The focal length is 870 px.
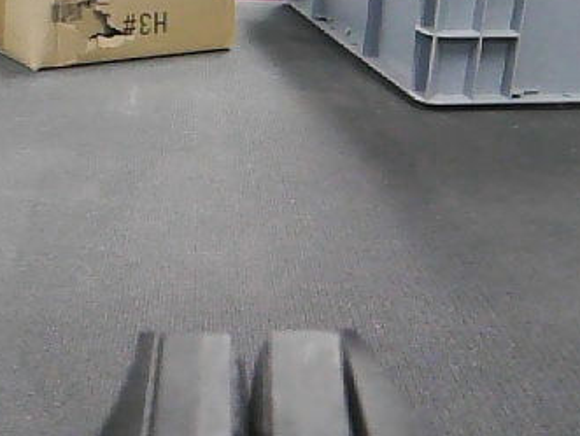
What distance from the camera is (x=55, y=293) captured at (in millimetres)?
467

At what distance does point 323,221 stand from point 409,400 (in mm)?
195

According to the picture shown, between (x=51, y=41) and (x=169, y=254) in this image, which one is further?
(x=51, y=41)

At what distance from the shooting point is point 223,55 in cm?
97.5

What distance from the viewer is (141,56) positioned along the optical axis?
94.1cm

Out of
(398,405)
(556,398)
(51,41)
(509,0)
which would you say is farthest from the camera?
(51,41)

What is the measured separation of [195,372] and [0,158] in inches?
23.22

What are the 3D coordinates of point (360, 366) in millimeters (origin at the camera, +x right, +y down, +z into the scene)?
(8, 17, 101)

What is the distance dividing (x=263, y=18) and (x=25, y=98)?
489 mm

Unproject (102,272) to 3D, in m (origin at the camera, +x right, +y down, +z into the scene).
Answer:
(-0.107, 0.031, 0.493)

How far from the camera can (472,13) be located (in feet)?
2.551

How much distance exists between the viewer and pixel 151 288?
0.479 m

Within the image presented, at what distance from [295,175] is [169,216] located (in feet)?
0.388

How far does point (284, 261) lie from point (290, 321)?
0.068 meters

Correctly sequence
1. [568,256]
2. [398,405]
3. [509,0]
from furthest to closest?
1. [509,0]
2. [568,256]
3. [398,405]

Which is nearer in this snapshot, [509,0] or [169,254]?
[169,254]

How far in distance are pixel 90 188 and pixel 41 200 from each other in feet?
0.123

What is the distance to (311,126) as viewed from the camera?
2.472ft

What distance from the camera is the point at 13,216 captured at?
0.553 m

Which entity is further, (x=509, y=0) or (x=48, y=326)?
(x=509, y=0)

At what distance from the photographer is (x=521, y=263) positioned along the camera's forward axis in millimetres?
534

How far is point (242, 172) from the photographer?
0.647m

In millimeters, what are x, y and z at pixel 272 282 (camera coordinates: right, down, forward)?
(-10, 36, 492)
